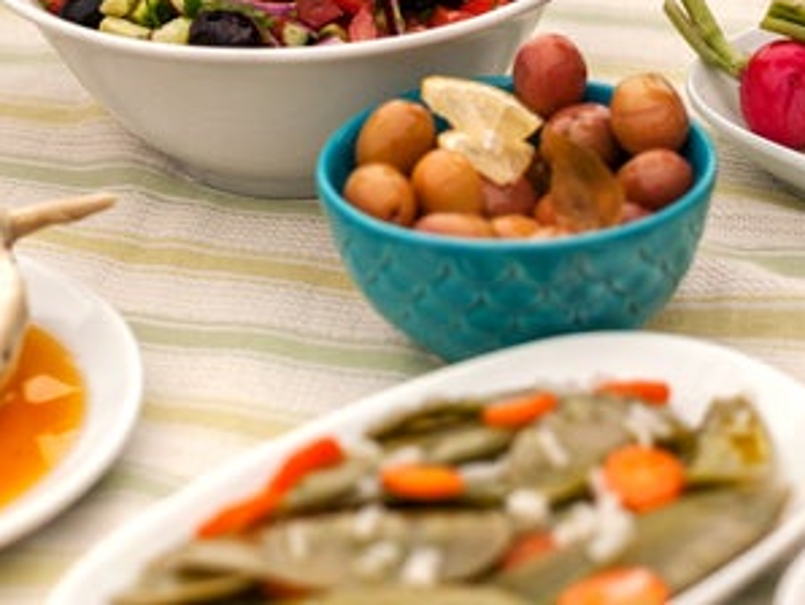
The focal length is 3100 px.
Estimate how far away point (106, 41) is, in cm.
92.7
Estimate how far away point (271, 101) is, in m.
0.927
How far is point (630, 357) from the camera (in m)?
0.835
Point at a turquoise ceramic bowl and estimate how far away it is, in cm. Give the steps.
Pixel: (514, 271)
Opposite edges: (347, 266), (690, 260)
Size in pixels = sqrt((690 - 347)^2 + (266 - 260)^2) = 343 px
True size ≈ 9.3 cm
Distance = focal length * true size / size in pixels = 3100 * 9.3 / 343 = 84.1 cm
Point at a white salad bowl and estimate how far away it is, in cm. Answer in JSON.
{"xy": [263, 85], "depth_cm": 92.0}
